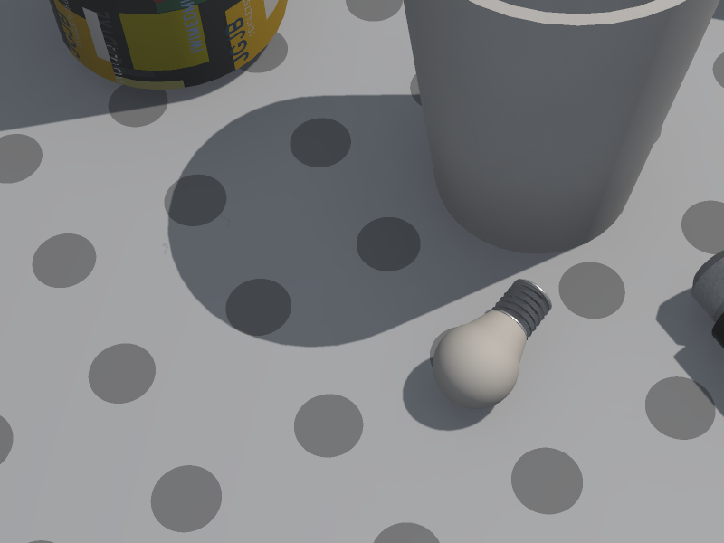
**Compute the depth of point (526, 277) in camera coordinates.**
0.359m

**How far off is the bulb at (490, 348) from point (526, 277)?**
0.040m

**For this image, determine the depth of the bulb at (490, 348).**
0.325m

**depth of point (573, 104)**
0.295m

